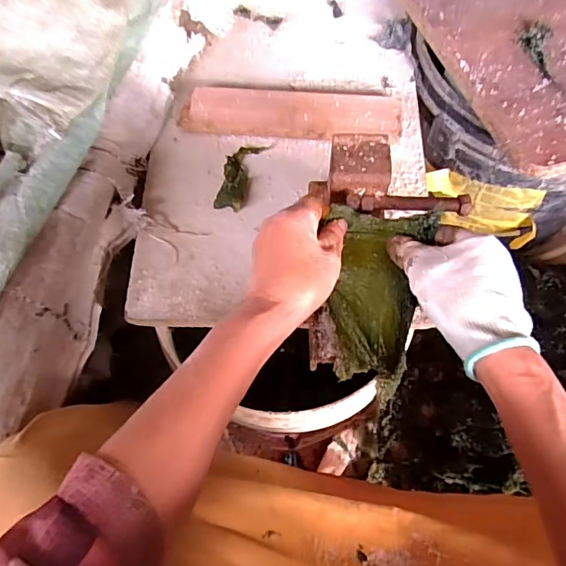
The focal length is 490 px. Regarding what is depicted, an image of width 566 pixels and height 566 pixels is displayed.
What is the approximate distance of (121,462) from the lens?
10.96 inches

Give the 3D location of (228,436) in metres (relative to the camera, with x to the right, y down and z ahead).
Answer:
(-0.088, 0.245, 0.784)

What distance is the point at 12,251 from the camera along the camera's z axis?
17.61 inches

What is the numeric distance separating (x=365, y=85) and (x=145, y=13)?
11.34 inches

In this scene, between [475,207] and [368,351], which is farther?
[475,207]

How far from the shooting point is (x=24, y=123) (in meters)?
0.530

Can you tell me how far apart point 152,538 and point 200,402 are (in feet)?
0.257

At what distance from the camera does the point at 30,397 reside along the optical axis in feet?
1.416

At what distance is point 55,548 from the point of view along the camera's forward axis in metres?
0.248

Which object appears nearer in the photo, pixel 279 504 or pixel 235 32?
pixel 279 504

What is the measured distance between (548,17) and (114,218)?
0.584 meters

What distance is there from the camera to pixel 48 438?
0.342 metres

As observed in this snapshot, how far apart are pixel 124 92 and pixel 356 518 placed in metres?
0.541

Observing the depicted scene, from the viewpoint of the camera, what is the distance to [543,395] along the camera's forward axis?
0.309 metres

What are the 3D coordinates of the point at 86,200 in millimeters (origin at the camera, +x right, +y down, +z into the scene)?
(-204, -85, 510)

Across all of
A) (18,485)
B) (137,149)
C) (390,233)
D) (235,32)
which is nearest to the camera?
(18,485)

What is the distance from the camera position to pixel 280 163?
598mm

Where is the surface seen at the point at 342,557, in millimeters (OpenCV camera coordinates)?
(59, 269, 481)

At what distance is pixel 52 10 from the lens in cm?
54.4

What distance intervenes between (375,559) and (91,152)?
52.5cm

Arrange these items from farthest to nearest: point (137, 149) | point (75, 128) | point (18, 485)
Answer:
point (137, 149)
point (75, 128)
point (18, 485)

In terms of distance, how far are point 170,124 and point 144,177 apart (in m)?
0.085

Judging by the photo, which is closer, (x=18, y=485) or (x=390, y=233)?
(x=18, y=485)
